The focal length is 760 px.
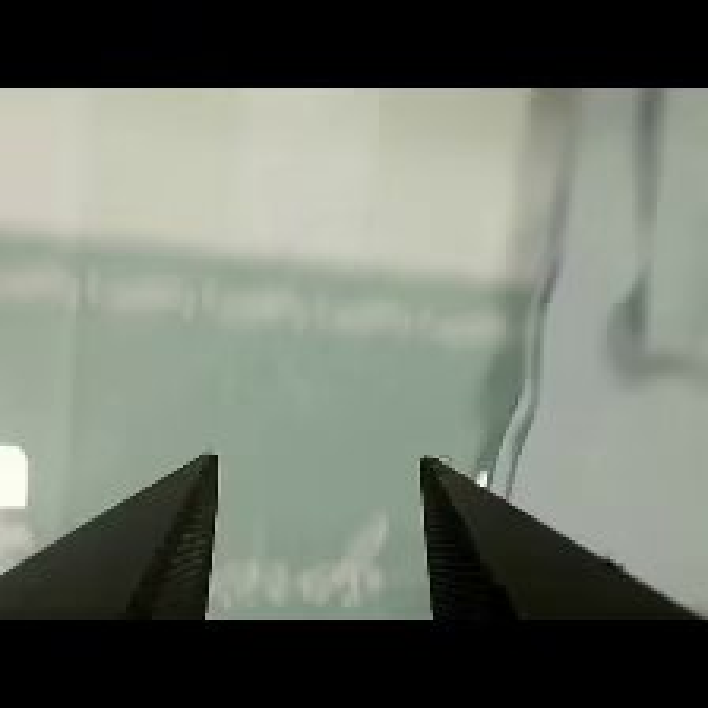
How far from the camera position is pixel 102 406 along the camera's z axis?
256 millimetres

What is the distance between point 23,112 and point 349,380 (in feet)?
0.426

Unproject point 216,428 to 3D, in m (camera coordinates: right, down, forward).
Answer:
(-0.039, 0.022, 0.264)

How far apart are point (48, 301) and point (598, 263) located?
178 millimetres

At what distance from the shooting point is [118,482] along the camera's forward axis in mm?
270

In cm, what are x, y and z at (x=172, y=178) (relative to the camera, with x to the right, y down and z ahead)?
(-4.7, -5.6, 22.8)

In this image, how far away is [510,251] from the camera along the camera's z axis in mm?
245

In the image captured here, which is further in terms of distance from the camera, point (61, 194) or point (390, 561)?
point (390, 561)

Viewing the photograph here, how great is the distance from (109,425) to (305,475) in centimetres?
7.1

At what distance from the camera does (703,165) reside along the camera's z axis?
239 millimetres

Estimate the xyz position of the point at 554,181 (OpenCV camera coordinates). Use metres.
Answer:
(0.070, -0.058, 0.237)

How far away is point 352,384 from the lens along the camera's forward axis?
0.859ft

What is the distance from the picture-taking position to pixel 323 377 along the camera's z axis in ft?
0.852

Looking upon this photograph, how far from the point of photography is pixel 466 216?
239 millimetres

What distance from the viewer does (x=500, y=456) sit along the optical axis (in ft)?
0.923

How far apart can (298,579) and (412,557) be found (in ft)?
0.150

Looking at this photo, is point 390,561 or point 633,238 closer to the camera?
point 633,238

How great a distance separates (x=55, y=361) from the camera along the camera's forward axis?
9.76 inches

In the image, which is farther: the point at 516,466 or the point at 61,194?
the point at 516,466

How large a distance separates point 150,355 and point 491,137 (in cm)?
12.8

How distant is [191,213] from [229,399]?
65 millimetres
